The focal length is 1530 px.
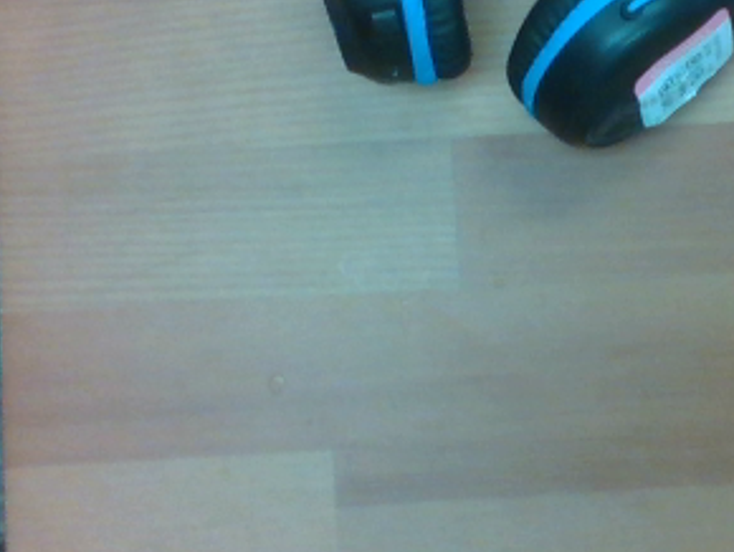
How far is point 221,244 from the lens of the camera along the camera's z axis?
43.9 centimetres

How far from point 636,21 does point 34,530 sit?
0.219 metres

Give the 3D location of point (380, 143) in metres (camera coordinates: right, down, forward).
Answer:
(0.004, -0.037, 0.432)

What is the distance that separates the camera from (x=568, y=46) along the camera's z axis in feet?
1.228

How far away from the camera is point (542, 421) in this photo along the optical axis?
0.424 metres

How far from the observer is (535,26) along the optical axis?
380 mm

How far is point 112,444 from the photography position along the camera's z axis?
443 millimetres

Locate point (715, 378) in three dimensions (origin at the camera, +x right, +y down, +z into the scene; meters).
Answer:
(0.095, 0.028, 0.416)

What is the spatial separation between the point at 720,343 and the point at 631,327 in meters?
0.025

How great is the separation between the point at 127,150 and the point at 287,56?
5.2cm

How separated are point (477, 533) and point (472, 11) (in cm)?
14.6

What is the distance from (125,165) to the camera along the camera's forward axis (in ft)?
1.457

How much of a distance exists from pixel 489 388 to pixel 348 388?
0.130ft

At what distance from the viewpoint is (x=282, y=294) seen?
1.431ft

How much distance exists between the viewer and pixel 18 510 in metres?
0.447

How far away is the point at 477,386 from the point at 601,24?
11.2 cm

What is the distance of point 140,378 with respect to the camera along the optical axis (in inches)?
17.41

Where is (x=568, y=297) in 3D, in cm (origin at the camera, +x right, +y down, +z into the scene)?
(5.6, 0.6, 42.3)
